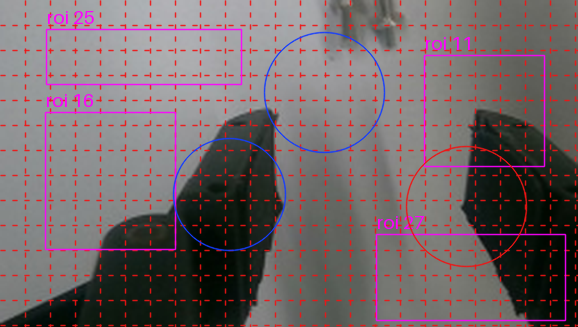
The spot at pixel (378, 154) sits 13.4 centimeters from the camera.
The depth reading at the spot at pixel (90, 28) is 13.2 centimeters.
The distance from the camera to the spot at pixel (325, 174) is 13.5 centimeters.
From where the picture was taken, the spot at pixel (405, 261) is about 13.7 centimeters away.
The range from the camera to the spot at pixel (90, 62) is 13.2 centimeters.
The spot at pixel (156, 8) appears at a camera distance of 13.1 centimeters.
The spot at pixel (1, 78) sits 13.3 centimeters from the camera.
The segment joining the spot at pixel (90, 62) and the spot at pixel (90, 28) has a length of 0.9 centimeters.
